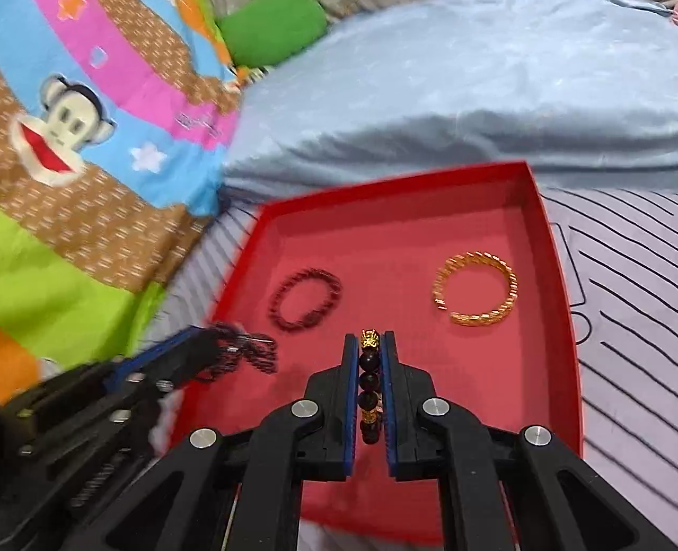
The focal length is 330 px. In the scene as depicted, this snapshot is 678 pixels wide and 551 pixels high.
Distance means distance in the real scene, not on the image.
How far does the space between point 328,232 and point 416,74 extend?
0.957 feet

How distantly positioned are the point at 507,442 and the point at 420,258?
19.5 cm

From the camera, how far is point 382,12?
0.780 m

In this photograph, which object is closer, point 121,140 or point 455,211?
point 455,211

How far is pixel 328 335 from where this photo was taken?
0.247 metres

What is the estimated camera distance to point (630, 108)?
21.6 centimetres

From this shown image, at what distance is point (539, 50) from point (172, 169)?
0.616 meters

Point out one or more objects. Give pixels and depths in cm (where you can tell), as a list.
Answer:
- dark red bead bracelet (306, 300)
- red tray (529, 349): 17.4 cm
- striped lilac sheet (676, 311)
- gold cuff bangle (477, 288)

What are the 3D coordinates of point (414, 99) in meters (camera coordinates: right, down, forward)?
(0.089, -0.215, 0.354)

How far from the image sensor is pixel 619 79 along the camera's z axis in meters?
0.243

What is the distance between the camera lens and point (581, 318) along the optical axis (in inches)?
6.60

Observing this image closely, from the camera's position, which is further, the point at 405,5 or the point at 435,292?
the point at 405,5

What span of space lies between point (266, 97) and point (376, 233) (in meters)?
0.485

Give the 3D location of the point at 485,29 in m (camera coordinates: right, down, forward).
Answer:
(0.275, -0.483, 0.463)

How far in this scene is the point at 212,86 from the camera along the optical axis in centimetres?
59.5

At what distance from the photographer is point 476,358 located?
18.7 centimetres

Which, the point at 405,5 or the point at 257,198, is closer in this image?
the point at 257,198

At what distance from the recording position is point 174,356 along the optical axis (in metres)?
0.129
